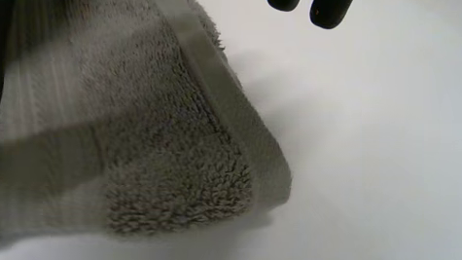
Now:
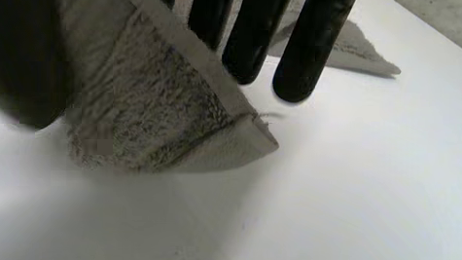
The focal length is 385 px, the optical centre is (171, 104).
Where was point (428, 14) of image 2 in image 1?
out of view
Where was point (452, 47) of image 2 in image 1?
out of view
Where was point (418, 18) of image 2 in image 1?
out of view
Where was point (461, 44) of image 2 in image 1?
out of view
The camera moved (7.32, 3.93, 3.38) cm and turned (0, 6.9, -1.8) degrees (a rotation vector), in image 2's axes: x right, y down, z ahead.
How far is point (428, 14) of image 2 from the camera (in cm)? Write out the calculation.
In image 1: out of view, so can't triangulate
Estimated depth ≈ 53.0 cm
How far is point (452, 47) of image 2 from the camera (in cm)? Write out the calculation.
In image 1: out of view, so can't triangulate
Estimated depth ≈ 50.4 cm
